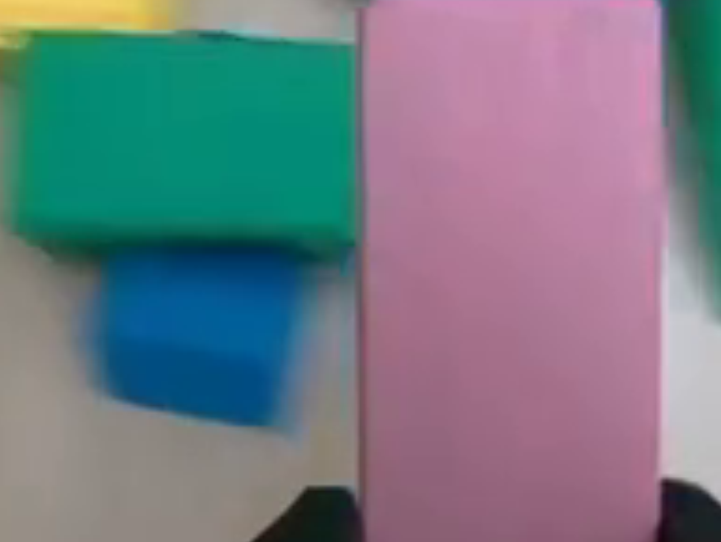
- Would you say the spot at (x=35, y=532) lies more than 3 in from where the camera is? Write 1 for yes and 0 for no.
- 1
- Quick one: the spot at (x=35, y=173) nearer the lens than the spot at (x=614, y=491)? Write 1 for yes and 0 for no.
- 0
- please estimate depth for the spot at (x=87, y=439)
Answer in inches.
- I'd estimate 7.9 in.
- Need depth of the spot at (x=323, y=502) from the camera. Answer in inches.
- Around 4.0 in.
